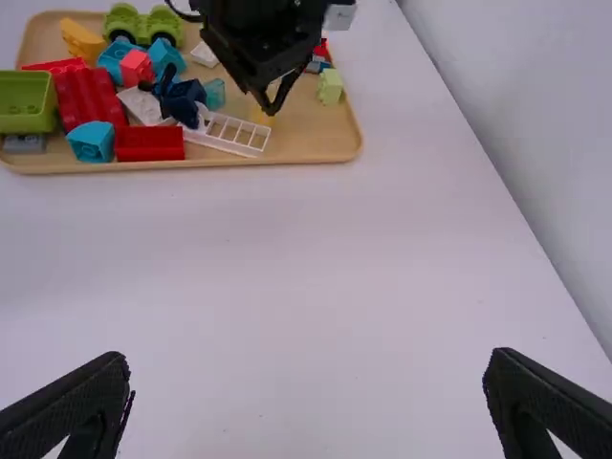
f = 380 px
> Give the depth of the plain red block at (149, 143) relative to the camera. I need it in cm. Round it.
37 centimetres
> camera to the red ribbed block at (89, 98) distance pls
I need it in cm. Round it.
38 centimetres
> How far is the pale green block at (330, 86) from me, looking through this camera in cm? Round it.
46 centimetres
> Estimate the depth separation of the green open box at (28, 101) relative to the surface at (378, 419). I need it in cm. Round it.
7 centimetres
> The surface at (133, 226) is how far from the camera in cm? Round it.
35 centimetres
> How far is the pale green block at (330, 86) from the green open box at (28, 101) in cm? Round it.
32 centimetres
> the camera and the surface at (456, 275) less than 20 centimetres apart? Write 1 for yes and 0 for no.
0
